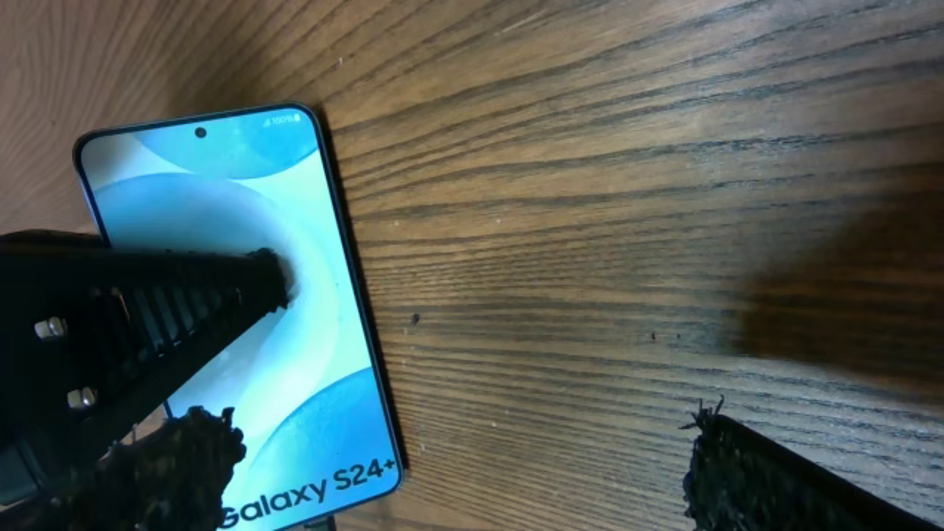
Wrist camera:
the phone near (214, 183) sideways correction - 87mm left
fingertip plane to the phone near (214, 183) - 87mm
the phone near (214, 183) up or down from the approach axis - up
